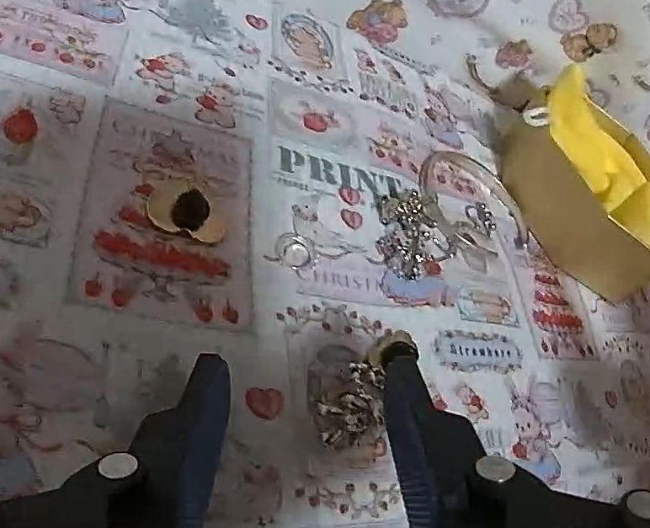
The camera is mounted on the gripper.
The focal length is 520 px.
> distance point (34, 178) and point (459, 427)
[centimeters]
12.4 centimeters.
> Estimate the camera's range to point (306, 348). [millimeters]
151 millimeters.
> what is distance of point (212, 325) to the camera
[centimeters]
13.9 centimeters.
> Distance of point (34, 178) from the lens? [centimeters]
12.7 centimeters.
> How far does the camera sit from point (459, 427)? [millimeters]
90 millimeters.
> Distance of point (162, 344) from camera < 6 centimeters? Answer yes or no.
No.
